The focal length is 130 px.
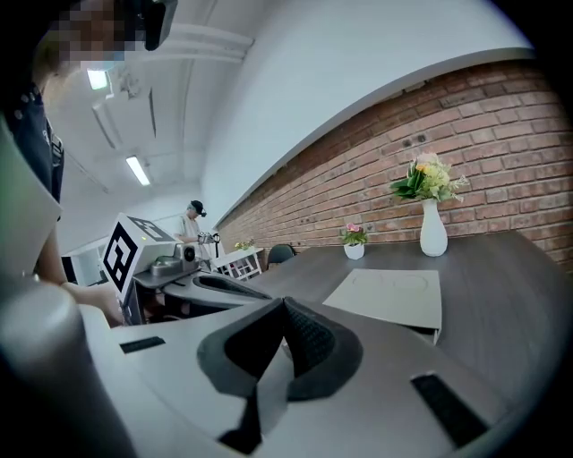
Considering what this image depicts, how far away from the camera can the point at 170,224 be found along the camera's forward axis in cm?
304.1

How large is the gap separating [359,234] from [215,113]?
2.404m

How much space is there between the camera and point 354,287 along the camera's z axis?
31.0 centimetres

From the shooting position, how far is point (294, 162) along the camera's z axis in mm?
927

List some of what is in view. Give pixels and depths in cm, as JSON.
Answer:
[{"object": "small flower pot", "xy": [355, 250], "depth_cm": 56.2}, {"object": "box", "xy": [389, 295], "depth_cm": 23.1}]

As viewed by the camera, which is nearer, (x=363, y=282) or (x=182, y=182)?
(x=363, y=282)

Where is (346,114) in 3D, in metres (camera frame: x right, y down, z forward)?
(0.283, -0.544, 0.487)

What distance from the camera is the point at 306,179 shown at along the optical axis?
0.894 meters

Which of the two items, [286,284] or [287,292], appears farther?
[286,284]

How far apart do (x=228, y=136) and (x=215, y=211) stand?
1.638 m

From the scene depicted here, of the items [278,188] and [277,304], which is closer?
[277,304]

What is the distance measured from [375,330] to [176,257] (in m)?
0.354

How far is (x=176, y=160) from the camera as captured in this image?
7.656ft

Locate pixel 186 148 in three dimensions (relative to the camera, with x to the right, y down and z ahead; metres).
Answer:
(-2.002, -1.650, 2.106)

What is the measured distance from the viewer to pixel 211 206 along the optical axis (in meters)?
2.753

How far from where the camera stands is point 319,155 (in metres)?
0.763

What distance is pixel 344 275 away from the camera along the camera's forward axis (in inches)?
18.45

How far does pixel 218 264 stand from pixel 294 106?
1567 millimetres
